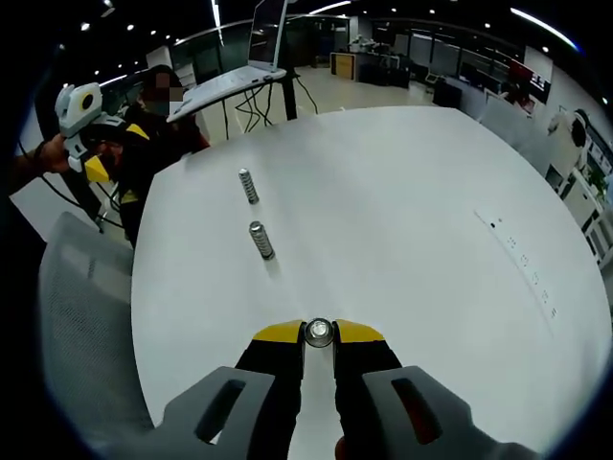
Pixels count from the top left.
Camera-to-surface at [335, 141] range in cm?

39.6 cm or so.

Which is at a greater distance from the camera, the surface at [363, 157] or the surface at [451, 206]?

the surface at [363, 157]

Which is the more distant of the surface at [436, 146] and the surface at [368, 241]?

The surface at [436, 146], it's more distant.

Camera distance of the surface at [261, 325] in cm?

Depth: 19.0 cm.

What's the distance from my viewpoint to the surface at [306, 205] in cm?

Maybe 28.5 cm.

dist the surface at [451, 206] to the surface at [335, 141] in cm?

That's roughly 26.4 cm.

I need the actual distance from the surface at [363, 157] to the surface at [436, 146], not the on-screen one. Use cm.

I'd say 21.7 cm.

